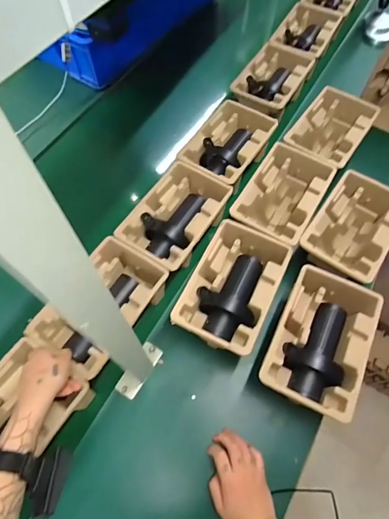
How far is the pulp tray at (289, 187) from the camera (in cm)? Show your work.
Edges: (303, 151), (259, 230)
Actual size ≈ 19.8 cm
Apparent size = √((303 - 259)² + (230 - 151)²) = 90 px
Focal length ≈ 330 px
Depth = focal length · actual size / apparent size = 330 · 19.8 / 90 = 72.6 cm
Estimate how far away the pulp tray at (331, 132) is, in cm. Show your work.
Edges: (352, 94), (310, 155)
Actual size ≈ 17.9 cm
Apparent size = √((352 - 310)² + (155 - 94)²) = 74 px
Depth = focal length · actual size / apparent size = 330 · 17.9 / 74 = 79.8 cm
